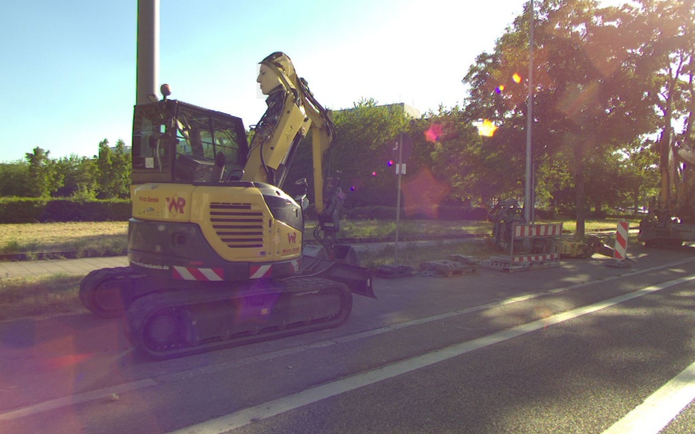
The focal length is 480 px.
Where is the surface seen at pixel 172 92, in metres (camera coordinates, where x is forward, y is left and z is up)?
(5.40, 2.04, 1.39)

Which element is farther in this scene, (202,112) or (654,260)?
(654,260)

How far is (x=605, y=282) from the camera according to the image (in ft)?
36.6

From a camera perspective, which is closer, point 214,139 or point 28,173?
point 214,139

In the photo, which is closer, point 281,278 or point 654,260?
point 281,278

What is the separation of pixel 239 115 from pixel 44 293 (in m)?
3.81

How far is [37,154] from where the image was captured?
51802 millimetres

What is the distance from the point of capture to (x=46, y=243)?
1084 cm

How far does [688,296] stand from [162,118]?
9961 millimetres

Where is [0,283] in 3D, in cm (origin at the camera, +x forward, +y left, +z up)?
(691, 527, -97)

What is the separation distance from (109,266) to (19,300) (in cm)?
141

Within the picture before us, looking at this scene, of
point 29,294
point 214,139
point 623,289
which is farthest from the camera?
point 623,289

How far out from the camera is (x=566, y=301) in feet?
29.0

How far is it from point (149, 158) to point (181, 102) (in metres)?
0.81

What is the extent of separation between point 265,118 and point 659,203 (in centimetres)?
2173

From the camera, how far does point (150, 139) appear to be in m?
5.61

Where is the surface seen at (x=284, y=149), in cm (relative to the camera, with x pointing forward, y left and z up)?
(651, 87, 88)

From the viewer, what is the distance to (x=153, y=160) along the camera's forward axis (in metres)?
5.61

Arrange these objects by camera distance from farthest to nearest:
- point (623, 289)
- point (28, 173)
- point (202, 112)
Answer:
point (28, 173)
point (623, 289)
point (202, 112)

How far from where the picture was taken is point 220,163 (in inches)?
228

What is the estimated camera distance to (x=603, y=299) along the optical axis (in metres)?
9.40

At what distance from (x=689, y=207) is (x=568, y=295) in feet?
54.3

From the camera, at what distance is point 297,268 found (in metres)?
6.73
